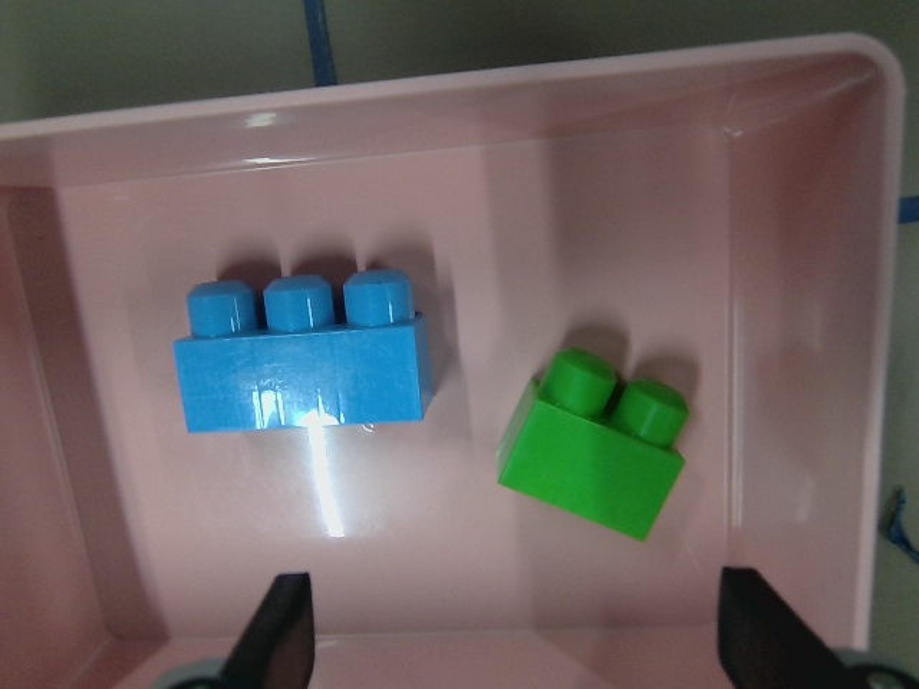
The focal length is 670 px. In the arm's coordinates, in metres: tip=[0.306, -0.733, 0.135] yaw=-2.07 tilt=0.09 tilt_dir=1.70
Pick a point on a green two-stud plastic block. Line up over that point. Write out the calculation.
Green two-stud plastic block: pixel (589, 451)
Going straight down, the gripper lands at: (514, 456)
Gap right in the image ~ 0.028 m
Gap up in the image ~ 0.003 m
Image right, in the arm's axes = (cos(yaw), sin(yaw)) = (cos(-2.07), sin(-2.07)) = (-0.479, -0.878)
Image up, in the arm's axes = (-sin(yaw), cos(yaw)) = (0.878, -0.479)
Move = gap right * image right + gap up * image up = 0.028 * (-0.479, -0.878) + 0.003 * (0.878, -0.479) = (-0.011, -0.026) m
Target = tip + move = (0.306, -0.733) + (-0.011, -0.026) = (0.295, -0.759) m
Length of the move = sqrt((-0.011)**2 + (-0.026)**2) = 0.028 m
Lined up before moving (within 0.02 m)? 0.028 >= 0.02, so no
